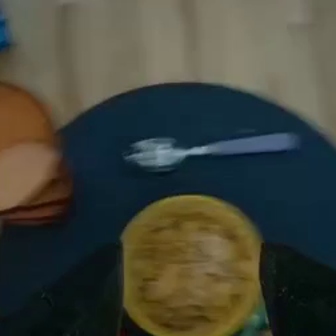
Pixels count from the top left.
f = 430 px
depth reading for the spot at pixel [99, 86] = 45.5 cm
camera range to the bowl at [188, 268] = 35.5 cm
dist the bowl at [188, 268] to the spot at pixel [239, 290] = 4.6 cm
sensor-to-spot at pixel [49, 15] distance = 47.7 cm
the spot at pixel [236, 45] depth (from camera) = 47.4 cm
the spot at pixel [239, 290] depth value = 35.7 cm
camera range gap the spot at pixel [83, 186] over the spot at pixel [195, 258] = 6.2 cm
